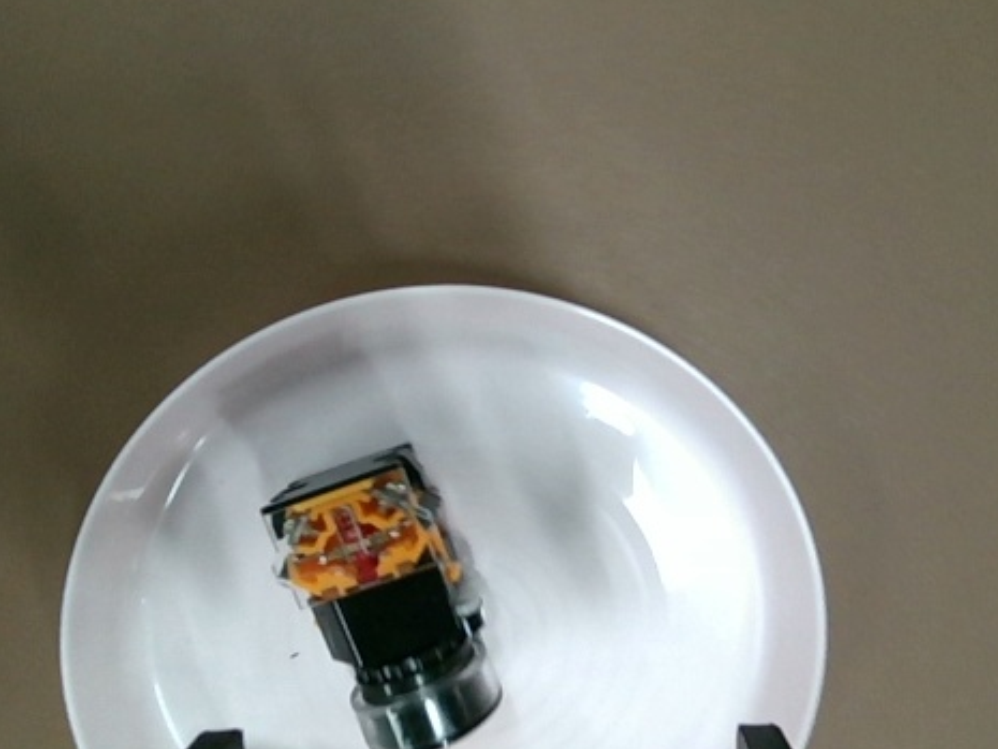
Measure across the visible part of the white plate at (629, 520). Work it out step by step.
Actual span ~ 18.0 cm
Opposite edges: (105, 484), (814, 712)
Span in the image = sqrt((814 - 105)**2 + (712 - 484)**2) = 745 px
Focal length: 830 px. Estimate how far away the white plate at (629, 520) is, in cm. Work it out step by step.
Depth = focal length * actual span / span in the image = 830 * 18.0 / 745 = 20.1 cm
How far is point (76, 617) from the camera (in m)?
0.193
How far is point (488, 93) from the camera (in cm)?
18.9
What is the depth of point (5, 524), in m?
0.199
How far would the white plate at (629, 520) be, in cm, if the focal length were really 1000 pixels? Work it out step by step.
Depth = focal length * actual span / span in the image = 1000 * 18.0 / 745 = 24.2 cm
